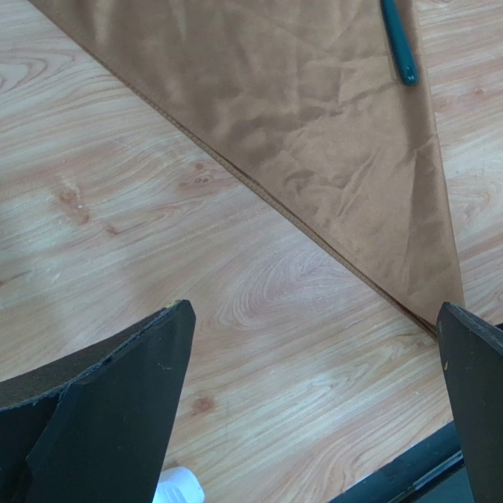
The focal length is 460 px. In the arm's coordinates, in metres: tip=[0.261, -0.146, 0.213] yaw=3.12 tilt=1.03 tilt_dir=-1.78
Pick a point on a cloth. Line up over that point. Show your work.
Cloth: pixel (265, 72)
Going straight down, the gripper lands at: (233, 312)
Error right in the picture ≈ 0.018 m
Error up in the picture ≈ 0.192 m
Picture right, in the arm's axes = (cos(yaw), sin(yaw)) = (cos(3.12), sin(3.12)) = (-1.000, 0.022)
Picture up, in the arm's axes = (-sin(yaw), cos(yaw)) = (-0.022, -1.000)
Move = error right · picture right + error up · picture up = 0.018 · (-1.000, 0.022) + 0.192 · (-0.022, -1.000) = (-0.022, -0.192) m
New position = tip + move = (0.261, -0.146) + (-0.022, -0.192) = (0.239, -0.338) m
Distance to move = √((-0.022)² + (-0.192)²) = 0.193 m
Lined up before the move (within 0.02 m)? 0.193 ≥ 0.02, so no
